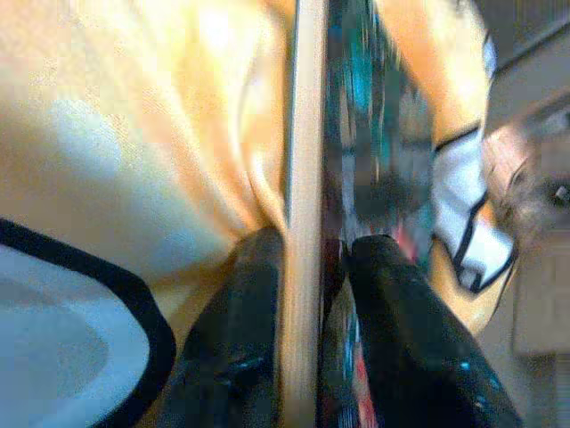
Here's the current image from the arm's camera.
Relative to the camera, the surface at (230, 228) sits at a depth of 4 in.
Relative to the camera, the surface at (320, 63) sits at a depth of 4 in.
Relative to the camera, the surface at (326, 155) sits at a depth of 4 in.
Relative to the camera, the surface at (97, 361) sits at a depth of 3 in.
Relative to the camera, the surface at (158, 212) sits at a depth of 3 in.
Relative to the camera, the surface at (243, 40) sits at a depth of 4 in.
